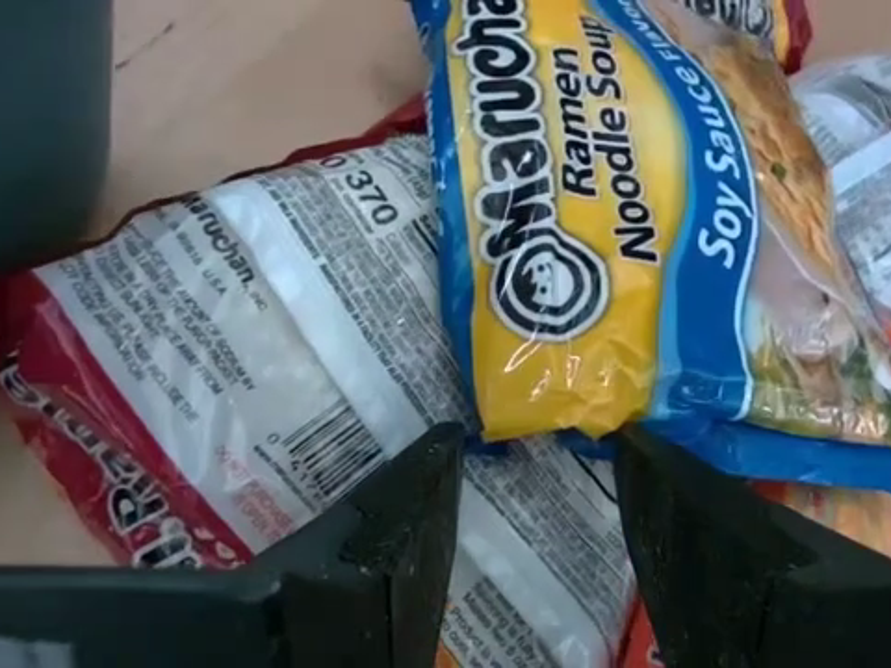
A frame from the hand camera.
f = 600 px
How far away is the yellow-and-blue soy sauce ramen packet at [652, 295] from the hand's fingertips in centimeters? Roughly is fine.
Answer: 4 cm.
